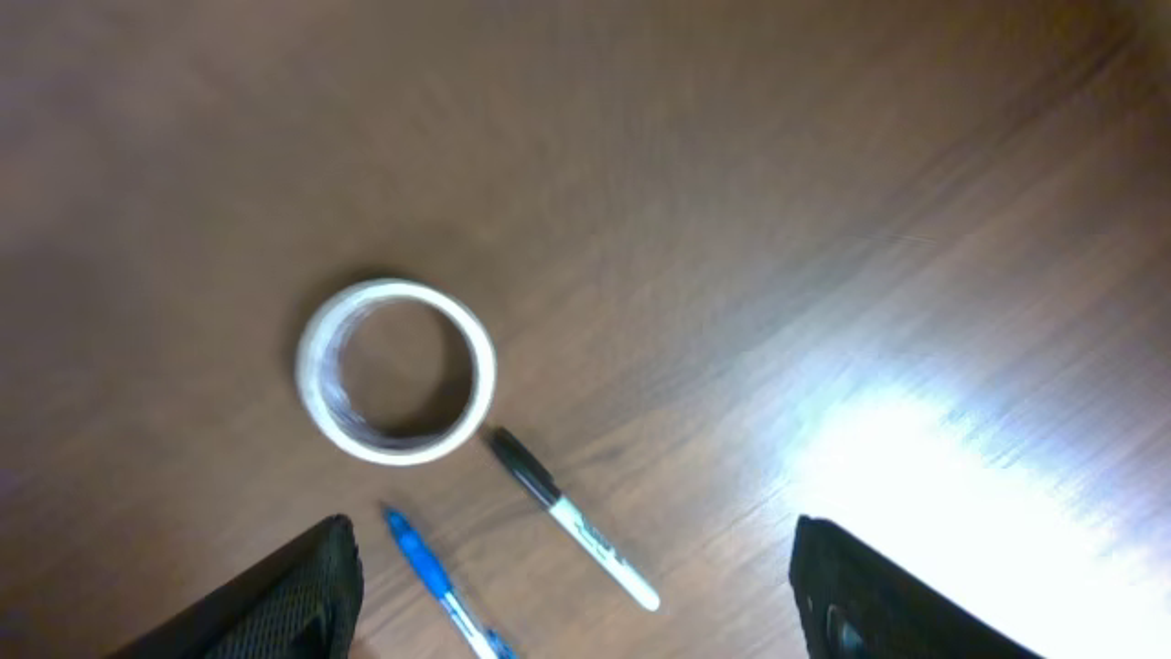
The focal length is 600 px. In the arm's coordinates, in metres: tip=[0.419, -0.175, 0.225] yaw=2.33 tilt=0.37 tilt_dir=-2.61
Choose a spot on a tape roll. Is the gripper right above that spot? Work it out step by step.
Tape roll: at (385, 449)
Where the gripper would land: (546, 363)
Offset right in the image ≈ -0.080 m
Offset up in the image ≈ -0.040 m
Image right, in the arm's axes = (cos(yaw), sin(yaw)) = (cos(2.33), sin(2.33)) = (-0.688, 0.725)
Image up, in the arm's axes = (-sin(yaw), cos(yaw)) = (-0.725, -0.688)
Move = offset right × image right + offset up × image up = -0.080 × (-0.688, 0.725) + (-0.040) × (-0.725, -0.688) = (0.084, -0.030) m
New position = tip + move = (0.419, -0.175) + (0.084, -0.030) = (0.503, -0.205) m
Length of the move = √(0.084² + (-0.030)²) = 0.089 m
Lined up (within 0.02 m)? 0.089 ≥ 0.02, so no
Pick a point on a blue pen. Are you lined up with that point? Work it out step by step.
Blue pen: at (408, 542)
Where the gripper would land: (546, 363)
Offset right in the image ≈ -0.072 m
Offset up in the image ≈ -0.095 m
Image right, in the arm's axes = (cos(yaw), sin(yaw)) = (cos(2.33), sin(2.33)) = (-0.688, 0.725)
Image up, in the arm's axes = (-sin(yaw), cos(yaw)) = (-0.725, -0.688)
Move = offset right × image right + offset up × image up = -0.072 × (-0.688, 0.725) + (-0.095) × (-0.725, -0.688) = (0.118, 0.013) m
New position = tip + move = (0.419, -0.175) + (0.118, 0.013) = (0.537, -0.162) m
Length of the move = √(0.118² + 0.013²) = 0.119 m
Lined up (within 0.02 m)? 0.119 ≥ 0.02, so no
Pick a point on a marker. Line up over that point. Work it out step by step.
Marker: at (522, 465)
Where the gripper would land: (546, 363)
Offset right in the image ≈ -0.013 m
Offset up in the image ≈ -0.054 m
Image right, in the arm's axes = (cos(yaw), sin(yaw)) = (cos(2.33), sin(2.33)) = (-0.688, 0.725)
Image up, in the arm's axes = (-sin(yaw), cos(yaw)) = (-0.725, -0.688)
Move = offset right × image right + offset up × image up = -0.013 × (-0.688, 0.725) + (-0.054) × (-0.725, -0.688) = (0.048, 0.028) m
New position = tip + move = (0.419, -0.175) + (0.048, 0.028) = (0.467, -0.147) m
Length of the move = √(0.048² + 0.028²) = 0.056 m
Lined up before moving (within 0.02 m)? 0.056 ≥ 0.02, so no
